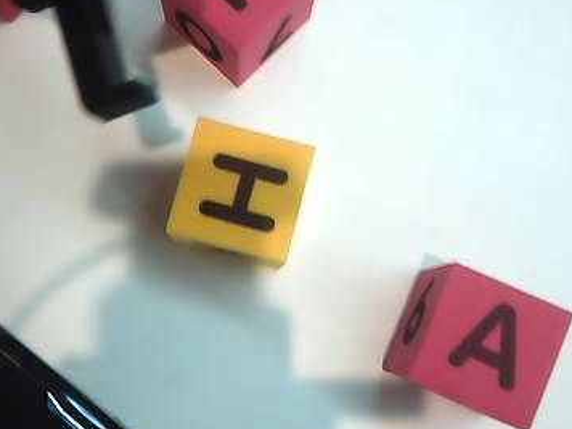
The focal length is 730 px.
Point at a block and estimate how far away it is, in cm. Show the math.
Location: (476, 341)
Edges: (403, 310), (550, 371)
Span in pixels = √((550 − 403)² + (371 − 310)²) = 159 px
Physical span ≈ 6.6 cm
Depth = focal length × physical span / span in pixels = 730 × 6.6 / 159 = 30.3 cm
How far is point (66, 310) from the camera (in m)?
0.336
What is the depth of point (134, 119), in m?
0.349
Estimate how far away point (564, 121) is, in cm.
35.1
